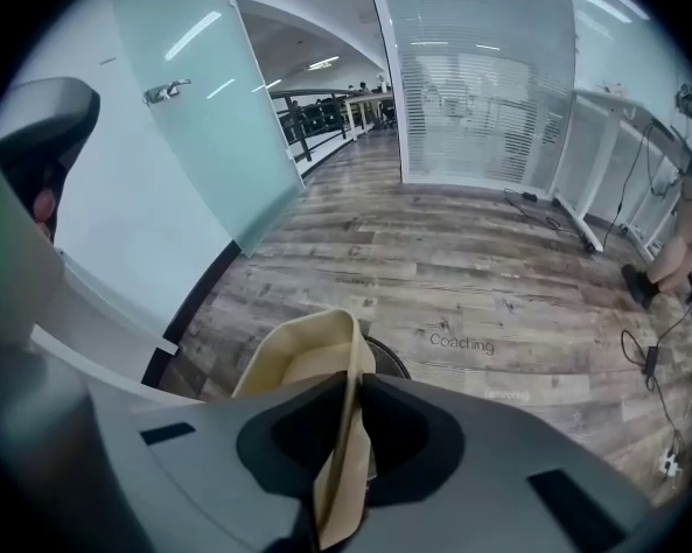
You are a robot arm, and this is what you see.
i need the depth for the spot at pixel (493, 394)
Options: 331.4 centimeters | 36.4 centimeters | 76.1 centimeters | 158.8 centimeters
Answer:
36.4 centimeters
I need the actual distance from the spot at pixel (317, 184) to the spot at pixel (454, 362), not the on-screen one.
Options: 745.8 centimeters | 378.6 centimeters | 192.2 centimeters | 1468.9 centimeters
Answer:
192.2 centimeters
What is the depth value of the spot at pixel (379, 221)?
Options: 47.5 centimeters | 157.0 centimeters | 70.7 centimeters | 105.4 centimeters
Answer:
105.4 centimeters
